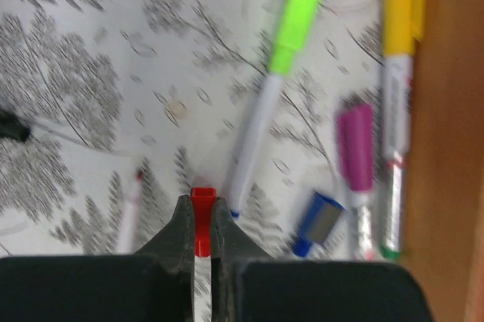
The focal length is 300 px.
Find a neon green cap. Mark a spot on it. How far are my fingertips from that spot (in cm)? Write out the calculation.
Where the fingertips would meet: at (204, 203), depth ≈ 14.9 cm
Neon green cap: at (296, 18), depth ≈ 12.4 cm
Ahead = object depth - fingertip depth = 12.4 - 14.9 = -2.5 cm
Right of the fingertips ≈ 3.8 cm
Down from the fingertips ≈ -8.0 cm
Total distance = √(ahead² + right² + down²) = √((-2.5)² + 3.8² + (-8.0)²) = 9.2 cm
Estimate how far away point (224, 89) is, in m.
0.14
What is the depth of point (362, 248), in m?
0.15
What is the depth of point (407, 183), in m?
0.14
